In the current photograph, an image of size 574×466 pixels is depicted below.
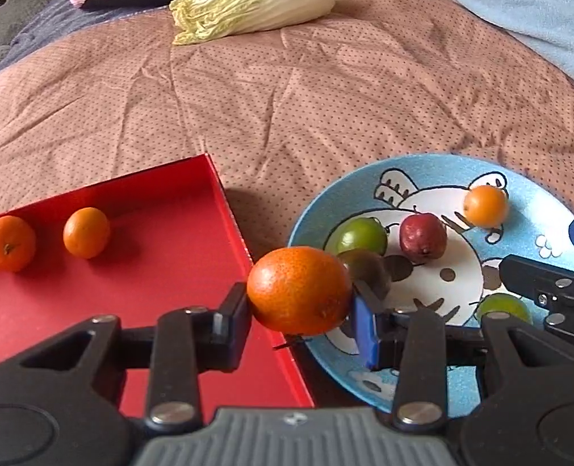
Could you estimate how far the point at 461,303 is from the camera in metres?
0.244

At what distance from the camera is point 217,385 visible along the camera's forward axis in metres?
0.219

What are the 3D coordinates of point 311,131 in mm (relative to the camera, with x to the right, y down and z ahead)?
(21, -88, 357)

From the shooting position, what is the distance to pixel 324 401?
0.691 feet

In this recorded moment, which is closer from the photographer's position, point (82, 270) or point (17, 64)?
point (82, 270)

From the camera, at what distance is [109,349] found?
0.085 m

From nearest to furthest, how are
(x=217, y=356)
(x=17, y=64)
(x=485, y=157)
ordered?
(x=217, y=356) < (x=485, y=157) < (x=17, y=64)

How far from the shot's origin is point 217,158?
338mm

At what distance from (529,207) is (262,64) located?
30.1cm

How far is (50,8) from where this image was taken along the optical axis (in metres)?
0.647

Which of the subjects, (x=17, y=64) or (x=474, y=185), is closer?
(x=474, y=185)

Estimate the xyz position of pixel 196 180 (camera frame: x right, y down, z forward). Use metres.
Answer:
(-0.067, -0.039, 0.307)

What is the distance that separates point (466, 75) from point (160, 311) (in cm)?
37.1

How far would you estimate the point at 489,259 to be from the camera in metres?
0.264

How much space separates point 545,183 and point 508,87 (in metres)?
0.153

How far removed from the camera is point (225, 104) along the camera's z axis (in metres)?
0.388

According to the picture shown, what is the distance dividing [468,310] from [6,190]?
1.279 ft

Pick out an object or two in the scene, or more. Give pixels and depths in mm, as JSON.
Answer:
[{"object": "orange", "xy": [300, 289], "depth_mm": 130}]
